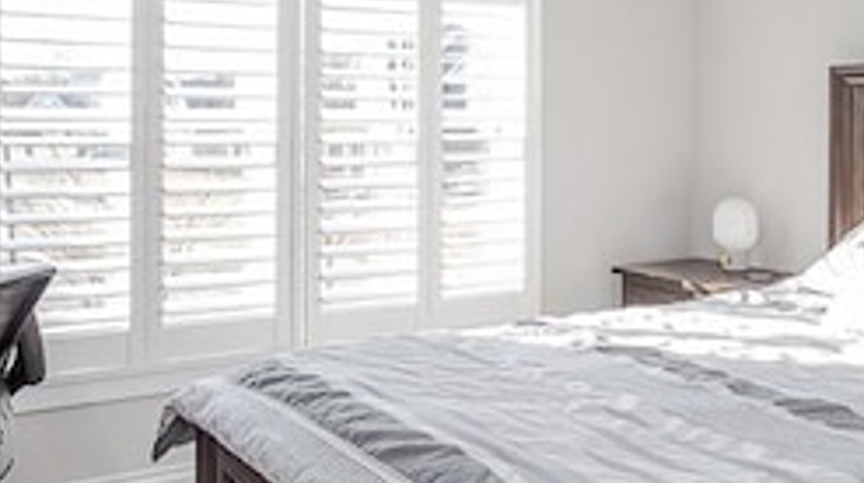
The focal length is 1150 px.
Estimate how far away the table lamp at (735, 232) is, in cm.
464.8
